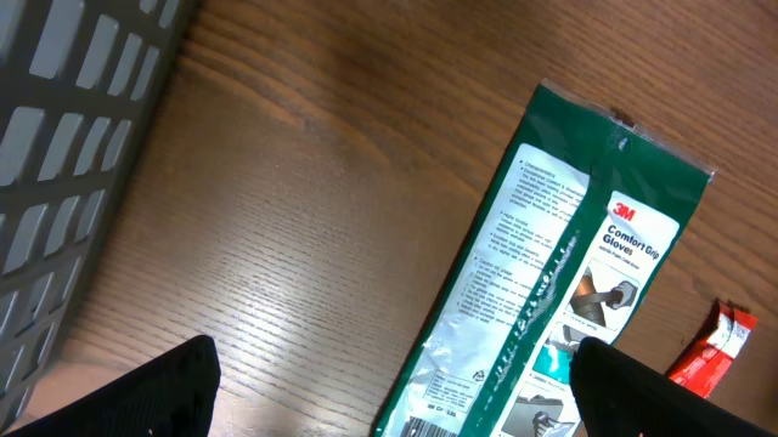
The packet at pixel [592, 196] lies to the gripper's right.
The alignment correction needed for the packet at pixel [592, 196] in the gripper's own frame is 130 mm to the right and 26 mm down.
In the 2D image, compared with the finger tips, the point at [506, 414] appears lower.
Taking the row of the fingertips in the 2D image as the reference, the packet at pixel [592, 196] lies above it.
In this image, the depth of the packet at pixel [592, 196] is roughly 255 mm.
